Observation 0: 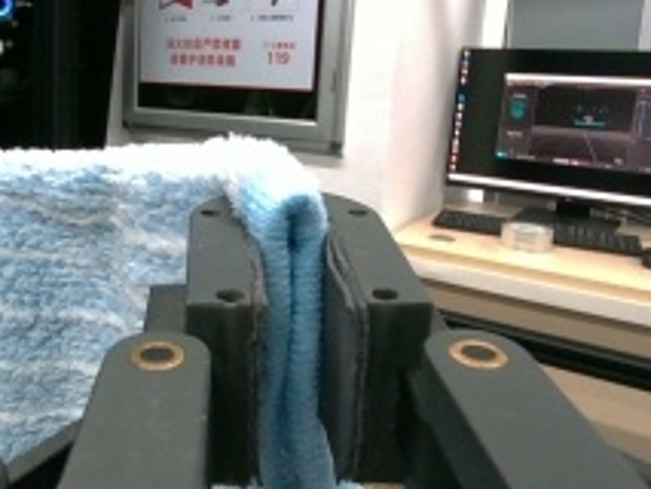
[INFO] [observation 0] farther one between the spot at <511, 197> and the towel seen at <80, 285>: the spot at <511, 197>
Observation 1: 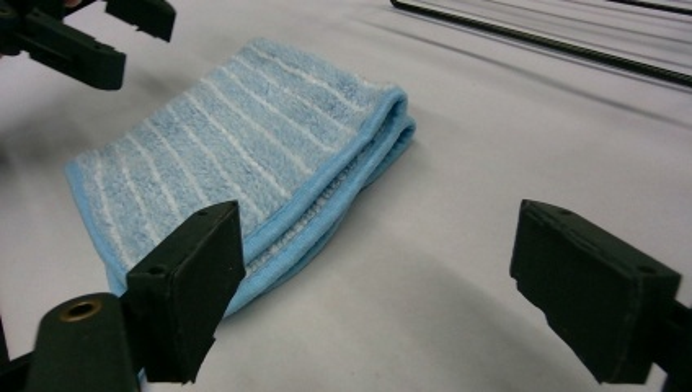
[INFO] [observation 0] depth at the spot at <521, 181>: 175.3cm
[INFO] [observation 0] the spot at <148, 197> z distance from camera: 13.0cm
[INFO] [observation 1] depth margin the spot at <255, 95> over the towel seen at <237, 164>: 2.8cm
